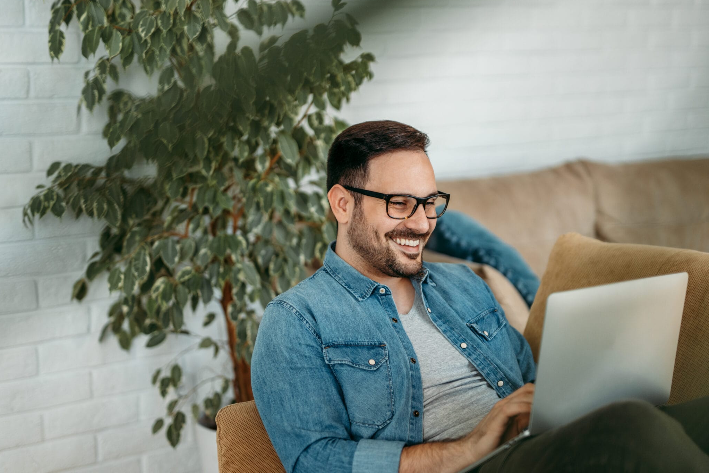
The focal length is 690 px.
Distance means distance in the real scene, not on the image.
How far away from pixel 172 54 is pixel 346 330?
0.75 m

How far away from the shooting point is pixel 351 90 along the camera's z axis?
1.48m

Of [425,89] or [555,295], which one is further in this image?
[425,89]

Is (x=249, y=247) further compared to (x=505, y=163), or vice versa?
(x=505, y=163)

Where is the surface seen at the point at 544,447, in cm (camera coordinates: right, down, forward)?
(19, 21, 70)

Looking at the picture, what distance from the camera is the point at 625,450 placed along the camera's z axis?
0.62m

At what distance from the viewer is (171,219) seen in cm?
153

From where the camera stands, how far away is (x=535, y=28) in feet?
7.08

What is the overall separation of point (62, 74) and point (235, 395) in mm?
878

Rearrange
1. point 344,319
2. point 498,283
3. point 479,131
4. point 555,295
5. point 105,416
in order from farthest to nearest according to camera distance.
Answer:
point 479,131 → point 105,416 → point 498,283 → point 344,319 → point 555,295

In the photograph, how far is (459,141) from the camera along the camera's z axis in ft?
7.15

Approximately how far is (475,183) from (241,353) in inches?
34.4

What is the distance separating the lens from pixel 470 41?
2.03 m

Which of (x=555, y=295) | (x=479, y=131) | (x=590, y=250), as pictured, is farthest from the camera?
(x=479, y=131)

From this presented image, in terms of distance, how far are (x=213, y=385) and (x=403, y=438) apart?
1011 millimetres

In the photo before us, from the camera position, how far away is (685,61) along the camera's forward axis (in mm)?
257

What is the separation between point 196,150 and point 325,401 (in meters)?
0.47

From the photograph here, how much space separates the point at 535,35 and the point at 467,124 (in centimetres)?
34

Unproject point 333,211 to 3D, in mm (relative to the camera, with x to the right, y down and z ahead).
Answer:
(-36, -42, 1160)

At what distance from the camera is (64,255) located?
167cm

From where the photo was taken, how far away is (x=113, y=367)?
179 cm

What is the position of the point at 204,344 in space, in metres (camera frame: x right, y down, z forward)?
(-0.37, 0.27, 1.68)

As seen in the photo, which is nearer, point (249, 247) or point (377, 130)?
point (377, 130)
